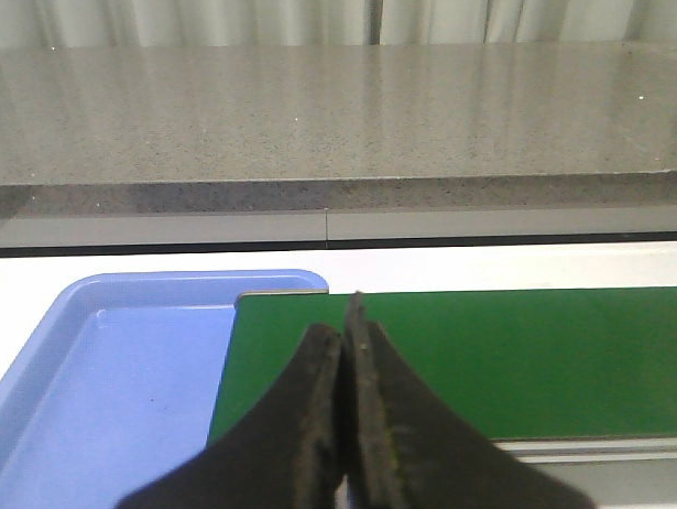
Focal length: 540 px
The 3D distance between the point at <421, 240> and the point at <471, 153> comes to 11.9 cm.
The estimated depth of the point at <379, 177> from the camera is 59.2 cm.
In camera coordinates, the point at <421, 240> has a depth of 64.4 cm.
